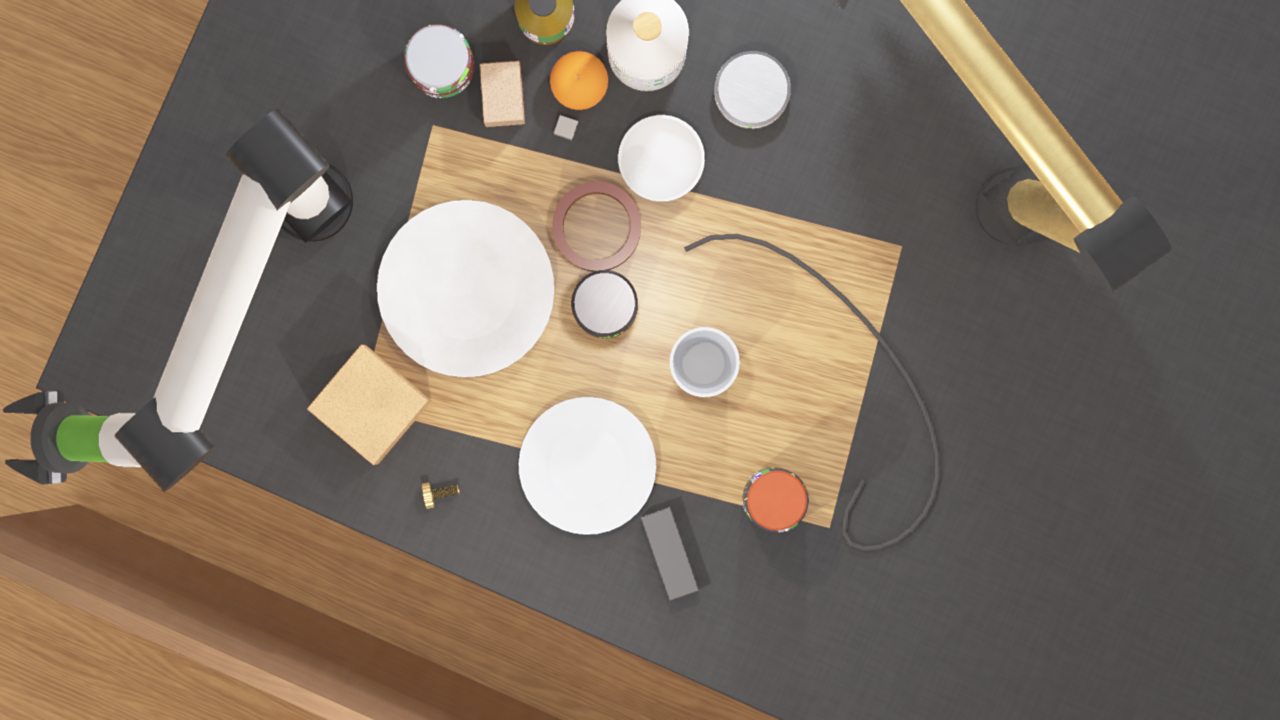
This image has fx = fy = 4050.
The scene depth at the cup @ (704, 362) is 4.57 meters.
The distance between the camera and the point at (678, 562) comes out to 4.54 meters.
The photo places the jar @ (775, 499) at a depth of 4.45 meters.
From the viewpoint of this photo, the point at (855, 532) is 4.57 meters away.
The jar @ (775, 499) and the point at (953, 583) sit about 0.26 meters from each other.
